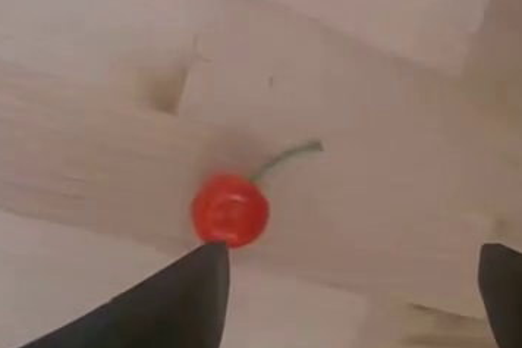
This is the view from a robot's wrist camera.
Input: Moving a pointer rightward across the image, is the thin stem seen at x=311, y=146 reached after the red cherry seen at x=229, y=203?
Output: yes
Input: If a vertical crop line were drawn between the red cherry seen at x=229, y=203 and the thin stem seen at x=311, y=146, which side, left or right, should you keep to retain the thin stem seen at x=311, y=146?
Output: right
